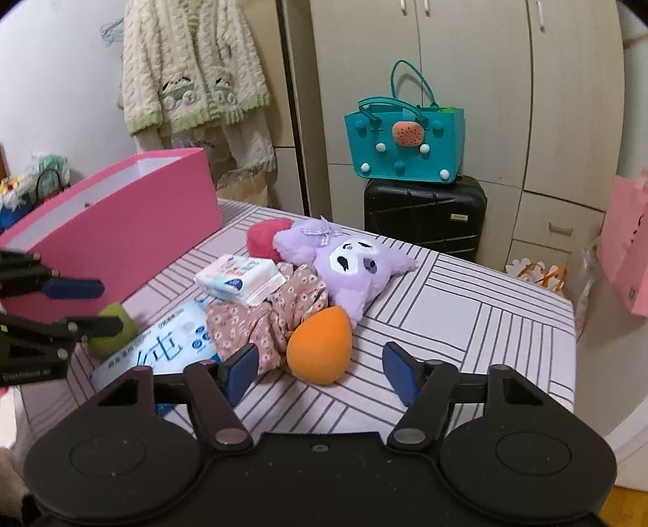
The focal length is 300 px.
What's the z-distance of the red ball @ x=263, y=239 from the camera?
27.4 centimeters.
What's the distance from my viewpoint to the floral cloth @ x=276, y=312?
19.9 centimeters.
From where the camera sits, does the orange sponge @ x=320, y=345 lie nearer than the tissue pack @ x=239, y=280? True or false?
True.
I need the actual distance from the teal bag @ x=405, y=142 to point x=167, y=297, not the on-screen one.
67.1 centimeters.
Is it more than 40 centimeters from the camera to point x=167, y=297? True or false?
False.
distance from the black suitcase @ x=425, y=219 to the orange sponge @ x=320, y=345?
70.4 centimeters.
Range to point x=241, y=127?
110.4 centimeters.
distance from camera to the purple plush @ x=352, y=260?
23.3 centimeters.
